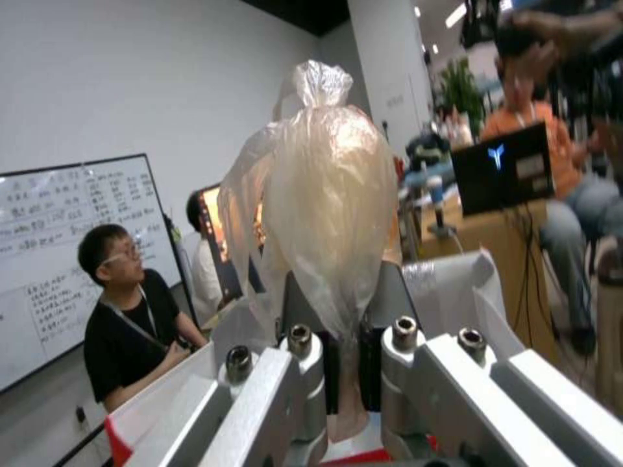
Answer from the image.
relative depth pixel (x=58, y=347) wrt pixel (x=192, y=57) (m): -1.4
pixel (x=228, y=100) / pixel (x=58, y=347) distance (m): 2.6
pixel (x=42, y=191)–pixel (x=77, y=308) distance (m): 0.6
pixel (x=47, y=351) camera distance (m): 1.9
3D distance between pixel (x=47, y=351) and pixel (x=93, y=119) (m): 1.3
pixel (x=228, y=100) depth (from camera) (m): 3.7
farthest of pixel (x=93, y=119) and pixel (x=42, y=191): pixel (x=93, y=119)
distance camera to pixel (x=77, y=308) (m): 2.0
